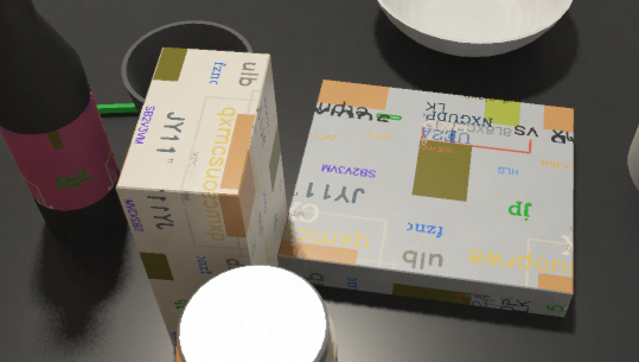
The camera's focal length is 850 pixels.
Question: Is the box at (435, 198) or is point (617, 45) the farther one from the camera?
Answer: Point (617, 45)

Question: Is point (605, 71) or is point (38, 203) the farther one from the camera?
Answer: Point (605, 71)

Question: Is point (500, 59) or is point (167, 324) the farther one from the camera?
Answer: Point (500, 59)

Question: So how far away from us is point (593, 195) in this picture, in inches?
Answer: Approximately 24.7 in

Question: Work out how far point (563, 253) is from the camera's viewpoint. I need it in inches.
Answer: Approximately 21.9 in

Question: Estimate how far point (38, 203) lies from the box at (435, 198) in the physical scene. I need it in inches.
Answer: Approximately 10.7 in

